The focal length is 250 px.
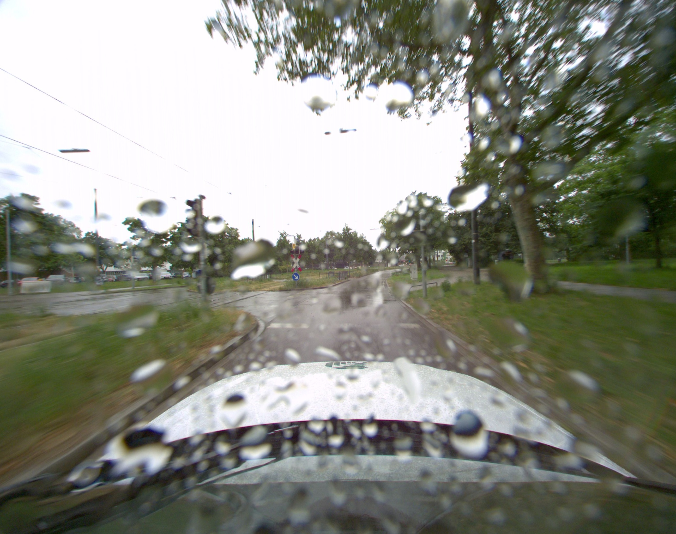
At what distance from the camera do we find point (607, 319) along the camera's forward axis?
4.83 m

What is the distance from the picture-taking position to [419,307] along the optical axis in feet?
27.9

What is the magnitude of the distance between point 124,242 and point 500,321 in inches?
1420

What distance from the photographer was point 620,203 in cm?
1368

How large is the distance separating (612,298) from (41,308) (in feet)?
58.8

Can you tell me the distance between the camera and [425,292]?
1042 centimetres

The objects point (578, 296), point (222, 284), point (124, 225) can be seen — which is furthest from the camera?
point (124, 225)

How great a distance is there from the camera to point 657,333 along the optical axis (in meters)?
3.96

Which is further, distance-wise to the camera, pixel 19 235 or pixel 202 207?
pixel 19 235

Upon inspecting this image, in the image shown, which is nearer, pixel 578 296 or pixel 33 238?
pixel 578 296

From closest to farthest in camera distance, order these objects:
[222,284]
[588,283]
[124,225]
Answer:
[588,283]
[222,284]
[124,225]

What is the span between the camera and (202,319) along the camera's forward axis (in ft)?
17.7

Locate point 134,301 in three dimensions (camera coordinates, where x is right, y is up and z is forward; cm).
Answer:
(-1077, -185, 1307)

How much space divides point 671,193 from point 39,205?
49.2 m

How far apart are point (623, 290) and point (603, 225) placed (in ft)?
31.3

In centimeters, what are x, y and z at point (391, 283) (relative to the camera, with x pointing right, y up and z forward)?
(381, -143, 1991)

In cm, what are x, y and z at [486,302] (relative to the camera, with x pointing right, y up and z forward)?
(421, -107, 741)

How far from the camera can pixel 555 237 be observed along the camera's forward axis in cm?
3092

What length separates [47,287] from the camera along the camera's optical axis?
22044 millimetres

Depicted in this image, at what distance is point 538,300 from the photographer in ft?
23.2

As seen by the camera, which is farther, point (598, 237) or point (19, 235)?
point (19, 235)

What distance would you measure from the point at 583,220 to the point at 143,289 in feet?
109

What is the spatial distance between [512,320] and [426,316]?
7.43 feet
